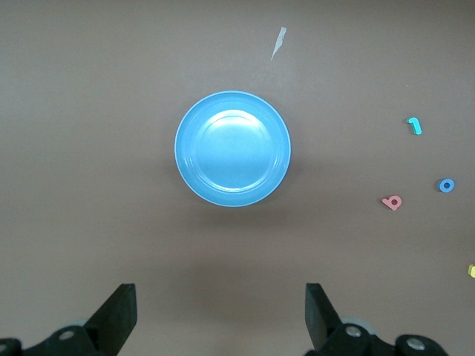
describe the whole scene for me A round blue plate sits on a plain grey-brown surface, with a thin pale scrap above it. A few small colourful pieces, including turquoise, blue and pink ones, are scattered along the right side. Two black gripper parts reach in from the bottom corners.
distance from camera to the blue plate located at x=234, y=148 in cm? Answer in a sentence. The camera is 51.0 cm from the blue plate located at x=234, y=148.
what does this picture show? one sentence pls A view from above of a blue plate and some small colourful pieces on a grey-brown surface, with black gripper fingers at the bottom edge.
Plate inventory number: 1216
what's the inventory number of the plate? The plate's inventory number is 1216.
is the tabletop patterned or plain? plain, no pattern
